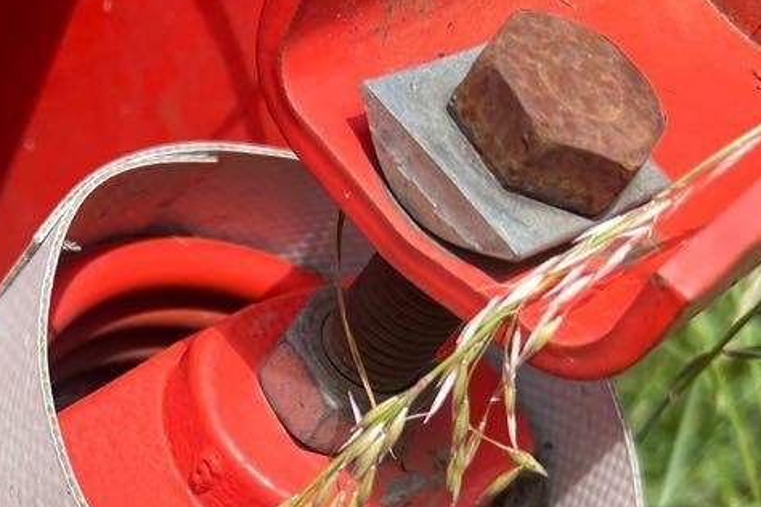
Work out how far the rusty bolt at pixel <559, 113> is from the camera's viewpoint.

34.0 cm or so.

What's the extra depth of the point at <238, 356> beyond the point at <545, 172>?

by 5.7 cm

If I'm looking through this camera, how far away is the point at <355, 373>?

The camera is 39.2 cm from the point at <355, 373>.

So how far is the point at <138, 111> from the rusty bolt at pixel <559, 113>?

Looks like 15.6 cm.

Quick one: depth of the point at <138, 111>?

It's about 47.8 cm away.

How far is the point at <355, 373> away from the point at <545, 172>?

roughly 6.2 cm

